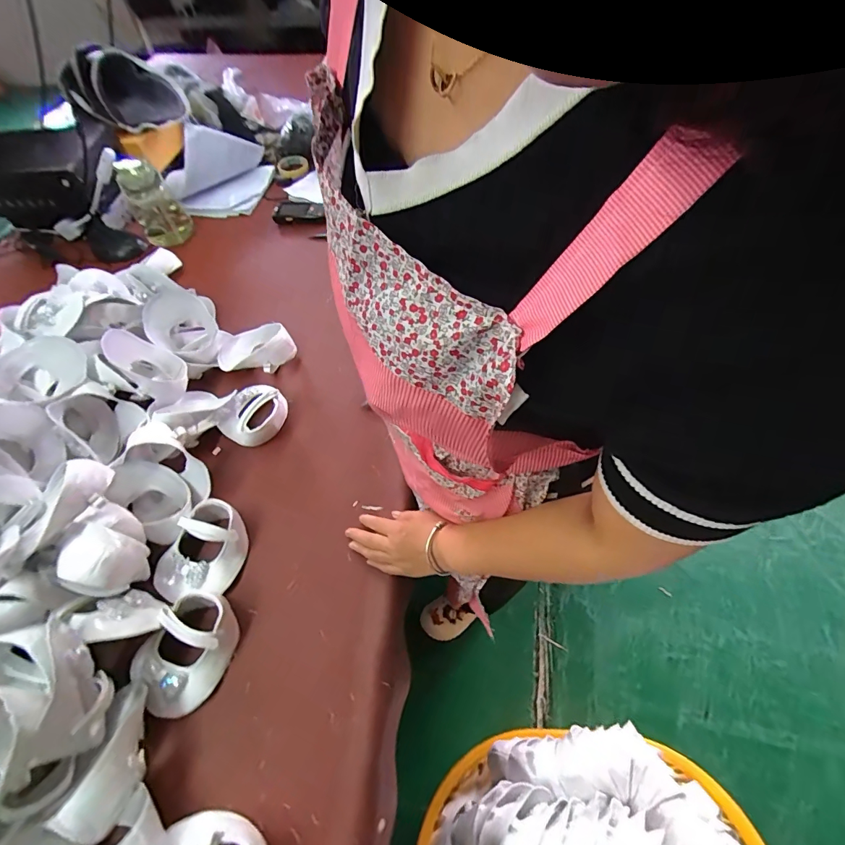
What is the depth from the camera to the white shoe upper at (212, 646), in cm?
53.0
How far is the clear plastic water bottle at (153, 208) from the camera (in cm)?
109.3
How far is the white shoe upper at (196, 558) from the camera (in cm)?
59.9
